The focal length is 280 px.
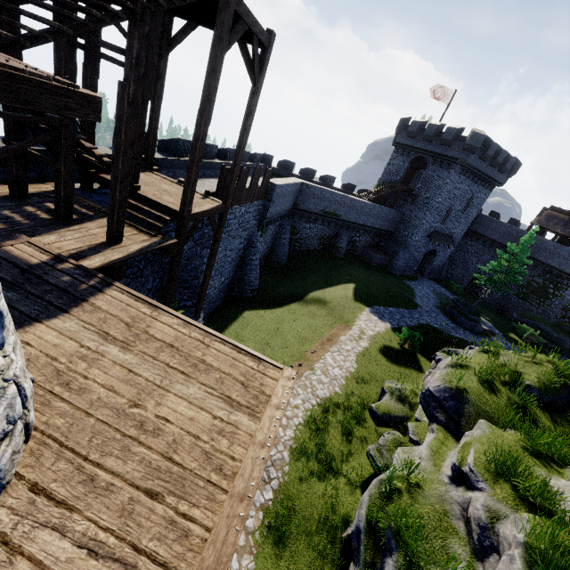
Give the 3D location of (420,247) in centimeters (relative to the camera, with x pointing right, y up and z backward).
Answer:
(1747, 487, -3666)

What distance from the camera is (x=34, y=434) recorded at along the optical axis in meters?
3.26

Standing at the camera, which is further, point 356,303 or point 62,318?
point 356,303

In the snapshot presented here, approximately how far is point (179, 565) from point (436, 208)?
1505 inches

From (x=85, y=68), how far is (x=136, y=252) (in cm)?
592

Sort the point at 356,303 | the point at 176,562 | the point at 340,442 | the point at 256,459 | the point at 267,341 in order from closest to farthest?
1. the point at 176,562
2. the point at 256,459
3. the point at 340,442
4. the point at 267,341
5. the point at 356,303

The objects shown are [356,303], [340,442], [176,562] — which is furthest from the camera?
[356,303]

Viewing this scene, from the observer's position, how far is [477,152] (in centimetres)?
3084

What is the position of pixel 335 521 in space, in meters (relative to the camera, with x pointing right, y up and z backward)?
(1.50, -7.07, -8.52)

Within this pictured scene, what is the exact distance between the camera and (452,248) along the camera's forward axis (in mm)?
40500

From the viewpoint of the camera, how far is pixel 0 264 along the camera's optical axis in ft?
17.5

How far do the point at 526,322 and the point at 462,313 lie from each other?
10.8m

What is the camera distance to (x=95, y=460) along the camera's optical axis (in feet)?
10.7

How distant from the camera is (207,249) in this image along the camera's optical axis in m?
15.1

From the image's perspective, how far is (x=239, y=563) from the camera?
752 cm

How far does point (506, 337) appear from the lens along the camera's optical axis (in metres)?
29.4

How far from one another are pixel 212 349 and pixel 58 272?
3.53m

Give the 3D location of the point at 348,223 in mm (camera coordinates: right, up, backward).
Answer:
(7387, 7077, -33062)

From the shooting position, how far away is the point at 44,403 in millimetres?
3570

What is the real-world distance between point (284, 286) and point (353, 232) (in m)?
13.9

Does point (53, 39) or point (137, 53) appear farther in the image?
point (137, 53)

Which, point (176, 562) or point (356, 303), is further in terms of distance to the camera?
point (356, 303)

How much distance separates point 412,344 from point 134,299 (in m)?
19.7
